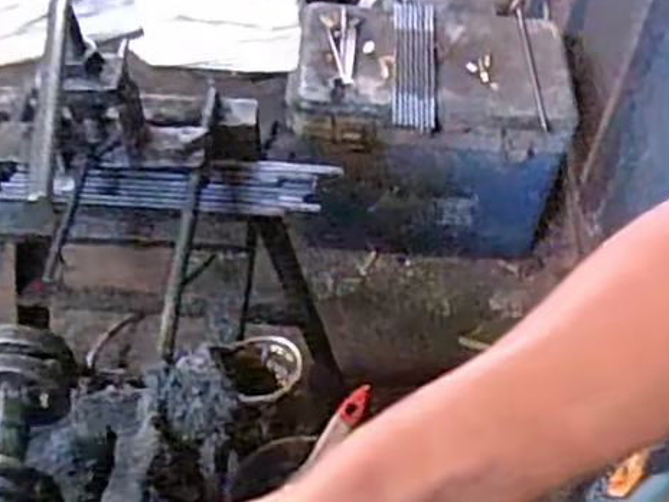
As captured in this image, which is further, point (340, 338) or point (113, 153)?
point (340, 338)

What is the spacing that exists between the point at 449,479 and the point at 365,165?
48.99 inches

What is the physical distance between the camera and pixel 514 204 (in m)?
1.704

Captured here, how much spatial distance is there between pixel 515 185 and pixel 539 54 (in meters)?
0.256

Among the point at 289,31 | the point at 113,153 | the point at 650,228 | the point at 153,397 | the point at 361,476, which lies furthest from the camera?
the point at 289,31

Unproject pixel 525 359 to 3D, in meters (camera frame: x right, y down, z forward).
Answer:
(0.078, 0.044, 0.365)

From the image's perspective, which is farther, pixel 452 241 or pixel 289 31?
pixel 289 31

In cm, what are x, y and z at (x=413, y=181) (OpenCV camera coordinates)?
(14.3, -12.7, 162.4)

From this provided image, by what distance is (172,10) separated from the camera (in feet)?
6.594

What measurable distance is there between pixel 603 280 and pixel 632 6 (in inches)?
74.16

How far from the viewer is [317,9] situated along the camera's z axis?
1705 mm

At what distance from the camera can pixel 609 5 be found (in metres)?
2.063

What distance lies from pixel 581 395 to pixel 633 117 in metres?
1.395

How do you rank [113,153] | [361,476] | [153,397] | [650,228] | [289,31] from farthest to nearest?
[289,31] > [113,153] > [153,397] > [650,228] > [361,476]

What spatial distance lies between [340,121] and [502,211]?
1.294 ft

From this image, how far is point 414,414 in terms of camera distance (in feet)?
1.167

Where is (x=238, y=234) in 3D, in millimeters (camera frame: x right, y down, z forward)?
(-106, -18, 1000)

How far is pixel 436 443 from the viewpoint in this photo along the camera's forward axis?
349mm

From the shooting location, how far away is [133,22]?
2078mm

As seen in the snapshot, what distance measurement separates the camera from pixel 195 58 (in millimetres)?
2117

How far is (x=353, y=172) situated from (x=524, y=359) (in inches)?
48.32

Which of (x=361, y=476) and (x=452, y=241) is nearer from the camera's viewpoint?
(x=361, y=476)

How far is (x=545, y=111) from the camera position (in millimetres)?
1551
